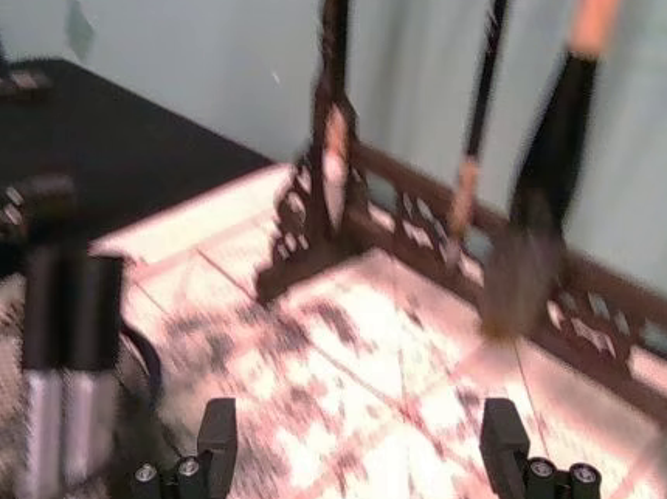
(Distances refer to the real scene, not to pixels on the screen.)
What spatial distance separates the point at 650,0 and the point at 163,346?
0.329 meters

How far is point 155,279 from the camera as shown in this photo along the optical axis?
0.411 m

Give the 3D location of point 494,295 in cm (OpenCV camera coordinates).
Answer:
(7.1, 2.0, 27.0)

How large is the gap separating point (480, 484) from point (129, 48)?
57.0 cm

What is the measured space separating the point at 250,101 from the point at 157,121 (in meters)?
0.116

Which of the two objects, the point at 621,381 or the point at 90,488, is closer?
the point at 90,488

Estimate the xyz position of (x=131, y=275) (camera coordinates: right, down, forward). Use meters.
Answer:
(-0.137, 0.017, 0.415)

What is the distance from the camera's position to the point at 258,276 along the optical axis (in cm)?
38.5

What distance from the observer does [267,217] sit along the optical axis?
47.3cm

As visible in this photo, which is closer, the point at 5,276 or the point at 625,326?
the point at 625,326

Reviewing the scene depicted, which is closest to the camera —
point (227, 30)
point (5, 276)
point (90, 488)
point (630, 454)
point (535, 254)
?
point (90, 488)

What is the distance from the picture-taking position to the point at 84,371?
21.9 centimetres

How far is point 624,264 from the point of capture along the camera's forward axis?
1.258 ft

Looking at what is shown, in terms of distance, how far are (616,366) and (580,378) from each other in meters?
0.081

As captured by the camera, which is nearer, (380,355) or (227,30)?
(380,355)

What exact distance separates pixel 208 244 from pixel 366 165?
15.4cm

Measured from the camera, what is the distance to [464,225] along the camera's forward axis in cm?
29.4

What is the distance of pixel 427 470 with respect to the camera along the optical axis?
300 mm

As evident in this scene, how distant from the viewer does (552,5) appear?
34.3 centimetres

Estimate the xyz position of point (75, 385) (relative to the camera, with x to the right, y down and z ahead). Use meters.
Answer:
(-0.093, 0.049, 0.221)

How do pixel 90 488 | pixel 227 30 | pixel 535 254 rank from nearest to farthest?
pixel 90 488 < pixel 535 254 < pixel 227 30

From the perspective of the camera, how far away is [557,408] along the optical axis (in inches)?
13.13

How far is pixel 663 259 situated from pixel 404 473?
0.205 meters
